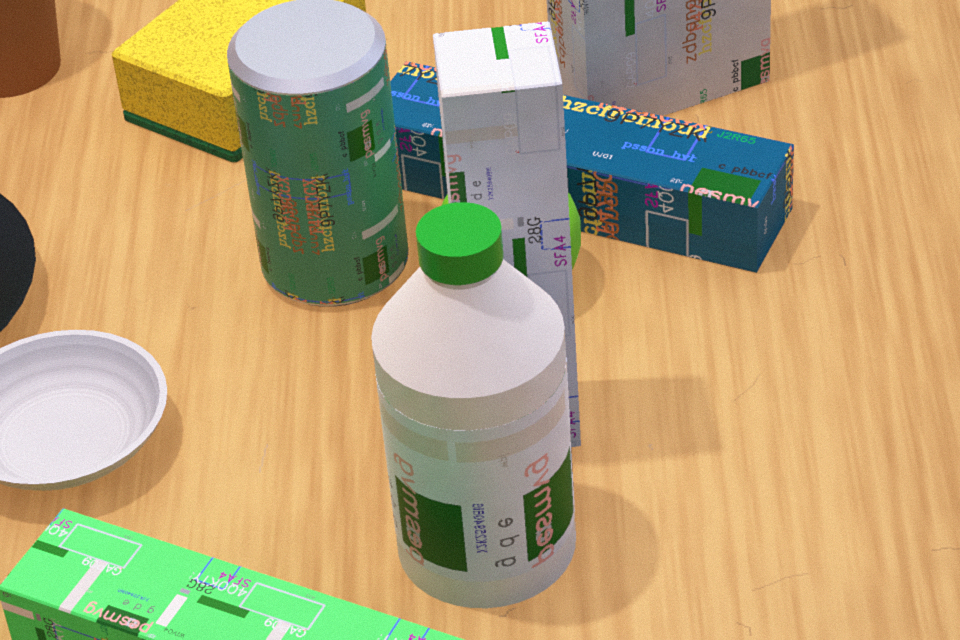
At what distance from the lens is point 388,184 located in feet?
3.418

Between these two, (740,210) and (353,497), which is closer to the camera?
(353,497)

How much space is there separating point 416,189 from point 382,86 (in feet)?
0.385

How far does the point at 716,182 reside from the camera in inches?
41.62

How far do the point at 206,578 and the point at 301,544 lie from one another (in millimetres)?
67

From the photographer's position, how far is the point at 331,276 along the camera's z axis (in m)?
1.053

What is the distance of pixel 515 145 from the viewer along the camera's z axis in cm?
89.0

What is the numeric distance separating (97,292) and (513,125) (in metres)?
0.279

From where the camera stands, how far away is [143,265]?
1.100m

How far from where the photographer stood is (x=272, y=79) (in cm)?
99.2

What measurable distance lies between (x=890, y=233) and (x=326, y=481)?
0.281 metres

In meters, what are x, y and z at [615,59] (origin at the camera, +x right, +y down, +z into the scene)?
(0.062, -0.120, 1.124)

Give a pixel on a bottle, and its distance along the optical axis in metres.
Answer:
(475, 418), 0.866 metres

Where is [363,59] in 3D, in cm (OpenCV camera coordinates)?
(-4.7, -10.6, 99.8)

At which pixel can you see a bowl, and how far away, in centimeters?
(74, 407), 102.6 centimeters

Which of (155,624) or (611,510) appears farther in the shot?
(611,510)

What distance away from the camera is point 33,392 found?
1.031 meters

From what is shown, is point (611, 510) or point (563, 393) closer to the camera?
point (563, 393)

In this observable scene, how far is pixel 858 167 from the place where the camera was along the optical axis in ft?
3.673
